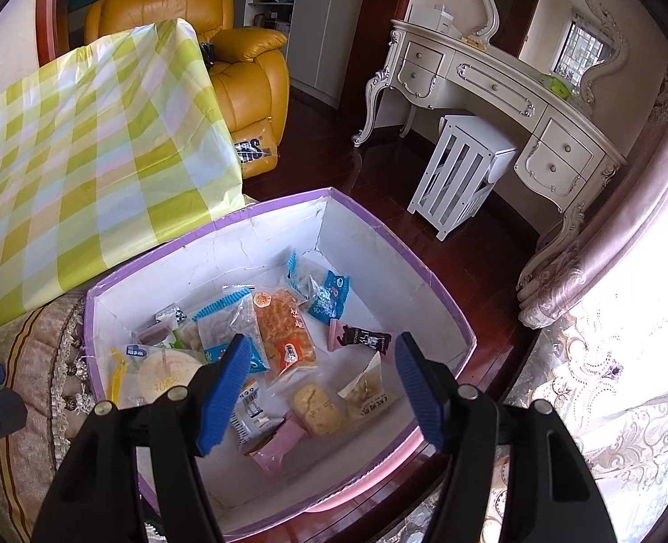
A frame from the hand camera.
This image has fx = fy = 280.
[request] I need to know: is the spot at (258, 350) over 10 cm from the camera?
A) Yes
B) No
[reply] A
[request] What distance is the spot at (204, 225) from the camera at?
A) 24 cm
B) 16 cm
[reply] A
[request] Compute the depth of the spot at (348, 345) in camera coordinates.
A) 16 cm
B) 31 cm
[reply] B
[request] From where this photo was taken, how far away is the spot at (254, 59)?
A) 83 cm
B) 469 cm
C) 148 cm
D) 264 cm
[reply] A
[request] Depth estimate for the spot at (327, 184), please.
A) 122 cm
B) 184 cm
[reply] A
